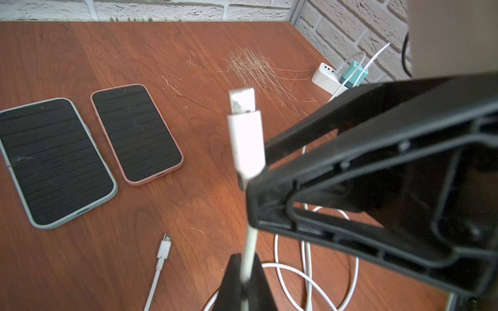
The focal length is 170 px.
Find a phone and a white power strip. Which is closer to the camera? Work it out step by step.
Phone: at (144, 146), depth: about 23.7 cm
White power strip: at (325, 79), depth: about 44.1 cm
Depths: 23.7 < 44.1
Closer to the camera: phone
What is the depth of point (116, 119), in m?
0.244
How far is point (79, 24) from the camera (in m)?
0.311
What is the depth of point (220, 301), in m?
0.062
